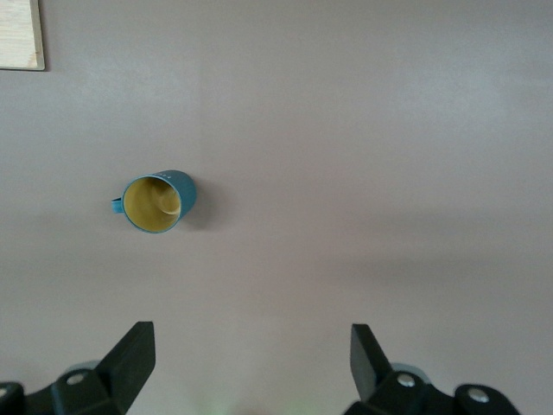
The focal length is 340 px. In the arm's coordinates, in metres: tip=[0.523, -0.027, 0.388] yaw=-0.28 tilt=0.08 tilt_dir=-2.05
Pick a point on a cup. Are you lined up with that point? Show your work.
Cup: pixel (156, 199)
Going straight down, the gripper lands at: (273, 199)
Offset right in the picture: about -0.191 m
Offset up in the picture: about 0.002 m
Picture right, in the arm's axes = (cos(yaw), sin(yaw)) = (cos(-0.28), sin(-0.28)) = (0.961, -0.276)
Picture up, in the arm's axes = (-sin(yaw), cos(yaw)) = (0.276, 0.961)
Move = offset right * picture right + offset up * picture up = -0.191 * (0.961, -0.276) + 0.002 * (0.276, 0.961) = (-0.183, 0.055) m
Target = tip + move = (0.523, -0.027) + (-0.183, 0.055) = (0.340, 0.028) m
Distance to move = sqrt((-0.183)^2 + 0.055^2) = 0.191 m
Lined up (within 0.02 m)? 0.191 >= 0.02, so no
